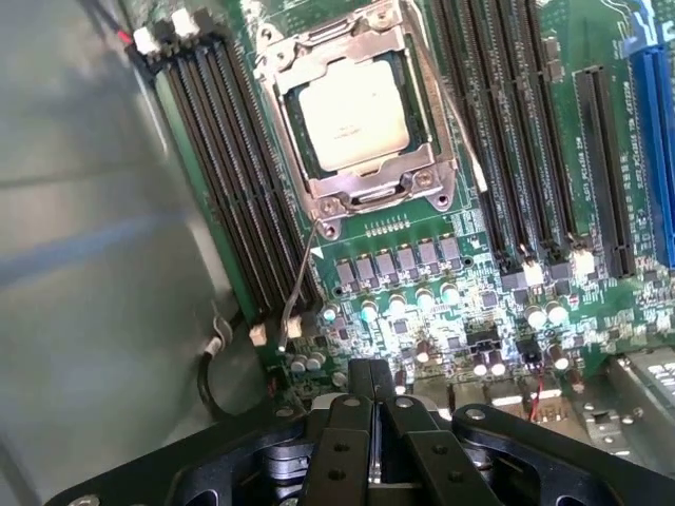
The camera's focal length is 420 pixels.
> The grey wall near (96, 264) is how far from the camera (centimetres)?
About 15.0 cm.
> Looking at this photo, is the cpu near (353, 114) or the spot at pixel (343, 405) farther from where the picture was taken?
The cpu near (353, 114).
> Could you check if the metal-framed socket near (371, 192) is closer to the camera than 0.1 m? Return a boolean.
False
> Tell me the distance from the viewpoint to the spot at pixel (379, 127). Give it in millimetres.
About 182 mm.
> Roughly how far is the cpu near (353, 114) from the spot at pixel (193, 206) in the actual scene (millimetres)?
About 95 mm.
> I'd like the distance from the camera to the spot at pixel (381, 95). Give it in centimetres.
About 17.8 cm.
